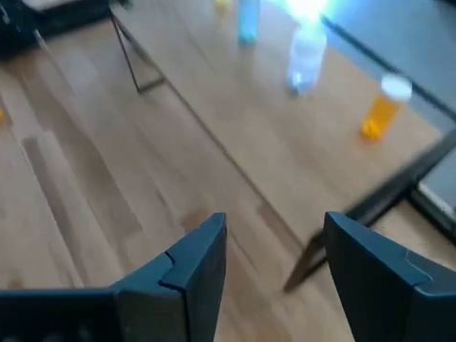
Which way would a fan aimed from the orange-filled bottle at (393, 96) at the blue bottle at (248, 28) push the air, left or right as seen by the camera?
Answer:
Left.
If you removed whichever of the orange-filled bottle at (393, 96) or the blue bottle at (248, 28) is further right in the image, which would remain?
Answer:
The blue bottle.
